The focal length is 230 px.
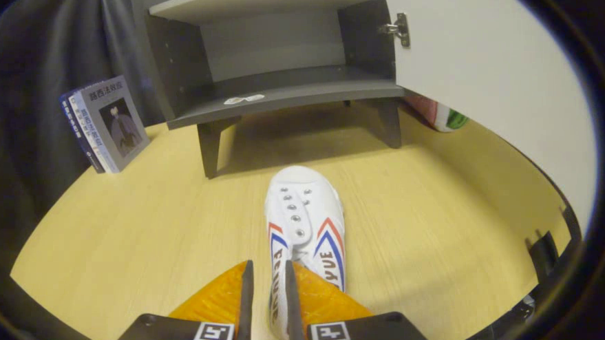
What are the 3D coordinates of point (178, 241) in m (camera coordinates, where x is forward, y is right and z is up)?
(0.249, -0.159, -0.108)

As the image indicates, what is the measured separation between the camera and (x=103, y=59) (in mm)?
490

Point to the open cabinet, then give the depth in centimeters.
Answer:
(268,51), 50.0 centimeters

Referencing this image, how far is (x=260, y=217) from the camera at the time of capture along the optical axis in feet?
0.926

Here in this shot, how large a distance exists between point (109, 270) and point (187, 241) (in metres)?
0.144

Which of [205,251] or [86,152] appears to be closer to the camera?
[205,251]

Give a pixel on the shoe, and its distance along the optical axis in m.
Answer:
(305, 223), 0.197 m

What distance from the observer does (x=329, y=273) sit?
6.34 inches

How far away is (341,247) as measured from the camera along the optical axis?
0.187 metres

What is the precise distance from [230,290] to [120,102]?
561mm

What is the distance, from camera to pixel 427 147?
384mm

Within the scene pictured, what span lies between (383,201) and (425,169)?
0.376 feet

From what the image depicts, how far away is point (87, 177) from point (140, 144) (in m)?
0.201

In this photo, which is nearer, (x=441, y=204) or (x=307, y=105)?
(x=441, y=204)

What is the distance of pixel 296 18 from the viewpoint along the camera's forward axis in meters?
0.452

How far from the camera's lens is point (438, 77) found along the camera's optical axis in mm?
213

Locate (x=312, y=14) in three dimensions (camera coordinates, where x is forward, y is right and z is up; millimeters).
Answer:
(448, 43, 461)

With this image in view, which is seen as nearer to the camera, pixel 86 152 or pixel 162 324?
pixel 162 324

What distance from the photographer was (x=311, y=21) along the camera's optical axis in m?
0.463
